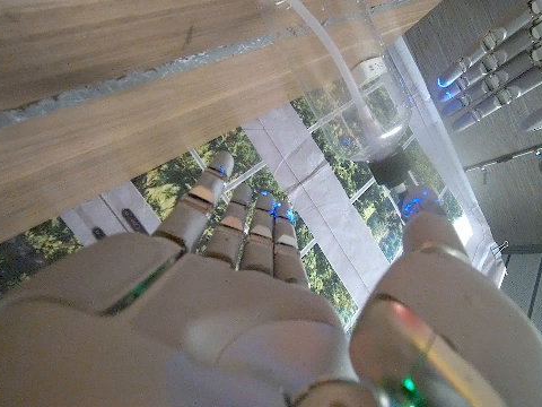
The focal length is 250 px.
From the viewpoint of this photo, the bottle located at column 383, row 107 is 177 mm away.
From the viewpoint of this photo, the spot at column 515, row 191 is 1428 mm away.
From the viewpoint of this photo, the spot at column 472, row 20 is 1110 mm away.
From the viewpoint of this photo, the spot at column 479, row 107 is 285 mm away.
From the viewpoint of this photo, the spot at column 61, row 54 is 162 mm away.
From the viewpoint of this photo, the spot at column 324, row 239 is 584 mm away.
